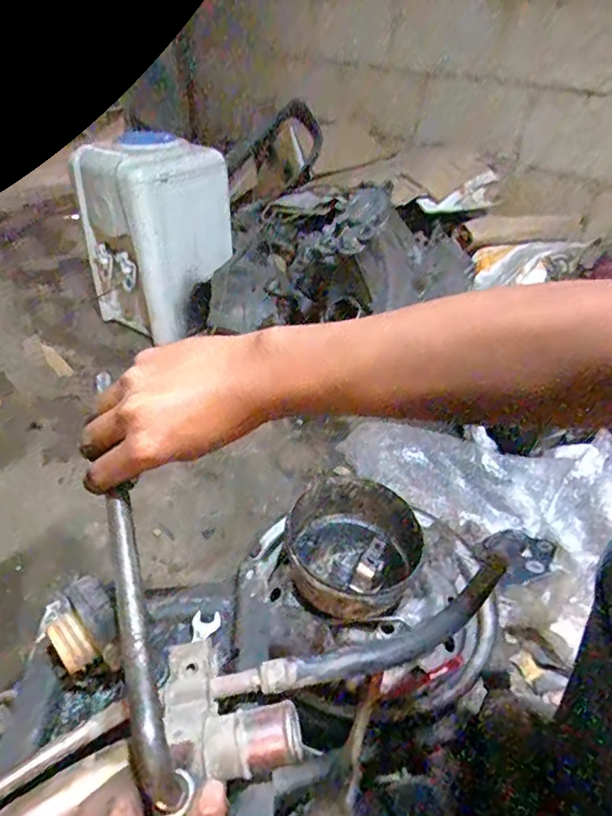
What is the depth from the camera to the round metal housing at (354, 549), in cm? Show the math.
Edges: (349, 475), (349, 622)
Physical size across the view ≈ 21.5 cm
Size in the image = 622 − 475 = 147 px
Focal length ≈ 560 px
Distance from the camera = focal length × physical size / size in the image = 560 × 21.5 / 147 = 81.9 cm
